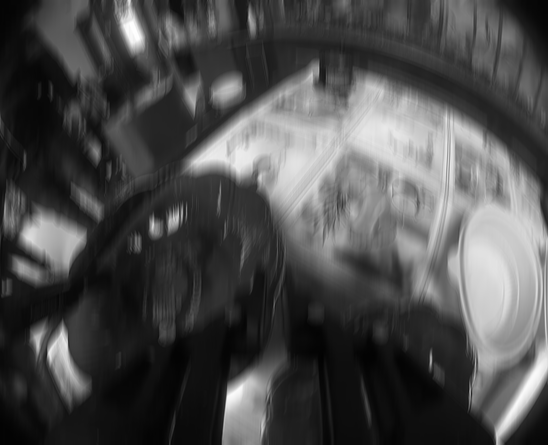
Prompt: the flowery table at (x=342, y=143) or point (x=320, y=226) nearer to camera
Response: Point (x=320, y=226) is nearer the lens.

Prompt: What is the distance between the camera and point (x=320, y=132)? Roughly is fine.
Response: 246 millimeters or so.

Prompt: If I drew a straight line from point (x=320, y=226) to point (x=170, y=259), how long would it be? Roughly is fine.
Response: 142 millimeters

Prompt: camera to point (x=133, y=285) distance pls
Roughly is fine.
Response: Maybe 168 millimeters.

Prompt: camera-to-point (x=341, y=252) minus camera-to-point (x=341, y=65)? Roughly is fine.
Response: Something like -86 millimeters.

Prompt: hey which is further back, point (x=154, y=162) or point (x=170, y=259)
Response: Point (x=154, y=162) sits farther back.

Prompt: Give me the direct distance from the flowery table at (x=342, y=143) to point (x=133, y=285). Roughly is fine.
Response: Around 278 millimeters.

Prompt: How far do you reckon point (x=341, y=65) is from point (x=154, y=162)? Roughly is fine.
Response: The distance is about 453 millimeters.

